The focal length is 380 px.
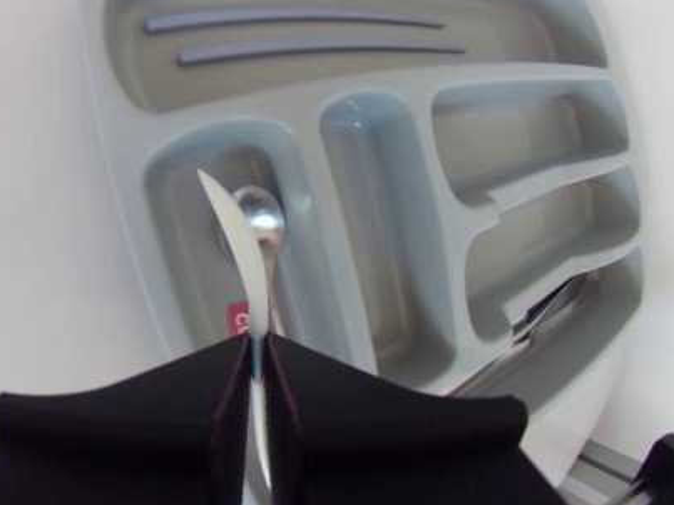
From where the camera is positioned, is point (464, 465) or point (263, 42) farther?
point (263, 42)

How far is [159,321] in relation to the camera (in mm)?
123

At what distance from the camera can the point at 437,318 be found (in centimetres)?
17.1

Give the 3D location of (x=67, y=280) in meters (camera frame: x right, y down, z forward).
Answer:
(-0.114, 0.013, 0.133)

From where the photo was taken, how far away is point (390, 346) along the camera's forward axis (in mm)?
182

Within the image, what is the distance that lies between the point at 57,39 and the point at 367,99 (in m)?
0.145

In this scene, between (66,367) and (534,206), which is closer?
(66,367)

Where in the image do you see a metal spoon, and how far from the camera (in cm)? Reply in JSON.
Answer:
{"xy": [263, 219], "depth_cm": 15.1}

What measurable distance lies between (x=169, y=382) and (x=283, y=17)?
0.175 meters

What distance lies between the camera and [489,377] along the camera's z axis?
0.234 meters

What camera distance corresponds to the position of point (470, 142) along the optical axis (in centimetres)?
21.7

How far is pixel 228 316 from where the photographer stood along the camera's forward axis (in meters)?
0.159

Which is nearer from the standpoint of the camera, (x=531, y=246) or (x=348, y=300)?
(x=348, y=300)

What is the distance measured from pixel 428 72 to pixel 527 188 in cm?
10.8

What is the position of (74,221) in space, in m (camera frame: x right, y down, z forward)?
(-0.110, -0.013, 0.132)

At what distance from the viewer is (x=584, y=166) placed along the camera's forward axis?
22.4cm

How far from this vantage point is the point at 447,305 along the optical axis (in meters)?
0.165

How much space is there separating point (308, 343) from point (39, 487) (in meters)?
0.146
